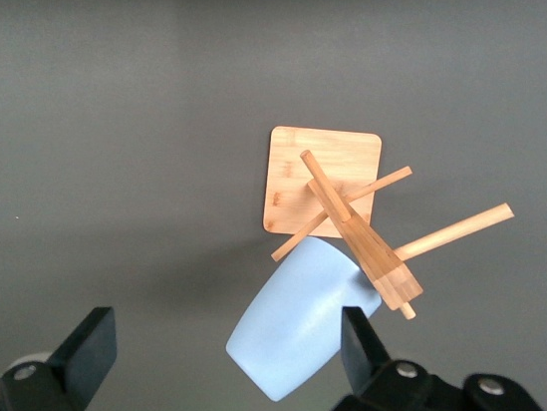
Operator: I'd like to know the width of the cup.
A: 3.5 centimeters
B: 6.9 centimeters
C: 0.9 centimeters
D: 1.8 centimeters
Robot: B
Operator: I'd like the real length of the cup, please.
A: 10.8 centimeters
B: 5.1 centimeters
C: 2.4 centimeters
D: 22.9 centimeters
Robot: A
